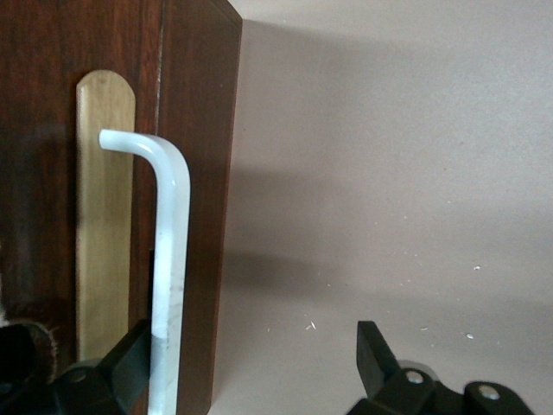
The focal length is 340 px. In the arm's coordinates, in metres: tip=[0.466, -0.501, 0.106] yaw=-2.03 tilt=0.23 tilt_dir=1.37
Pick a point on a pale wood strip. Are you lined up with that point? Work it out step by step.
Pale wood strip: pixel (104, 216)
Going straight down, the gripper lands at: (298, 265)
Offset right in the picture ≈ -0.053 m
Offset up in the picture ≈ 0.065 m
Picture right, in the arm's axes = (cos(yaw), sin(yaw)) = (cos(-2.03), sin(-2.03)) = (-0.443, -0.896)
Picture up, in the arm's axes = (-sin(yaw), cos(yaw)) = (0.896, -0.443)
Move = offset right · picture right + offset up · picture up = -0.053 · (-0.443, -0.896) + 0.065 · (0.896, -0.443) = (0.082, 0.019) m
Goal = tip + move = (0.466, -0.501) + (0.082, 0.019) = (0.548, -0.482) m
Length of the move = √(0.082² + 0.019²) = 0.084 m
Lined up (within 0.02 m)? 0.084 ≥ 0.02, so no
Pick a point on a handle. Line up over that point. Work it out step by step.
Handle: pixel (172, 225)
Going straight down, the gripper lands at: (298, 265)
Offset right in the picture ≈ -0.019 m
Offset up in the picture ≈ 0.063 m
Picture right, in the arm's axes = (cos(yaw), sin(yaw)) = (cos(-2.03), sin(-2.03)) = (-0.443, -0.896)
Picture up, in the arm's axes = (-sin(yaw), cos(yaw)) = (0.896, -0.443)
Move = offset right · picture right + offset up · picture up = -0.019 · (-0.443, -0.896) + 0.063 · (0.896, -0.443) = (0.065, -0.011) m
Goal = tip + move = (0.466, -0.501) + (0.065, -0.011) = (0.531, -0.512) m
Length of the move = √(0.065² + (-0.011)²) = 0.066 m
Already lined up (within 0.02 m)? 0.066 ≥ 0.02, so no
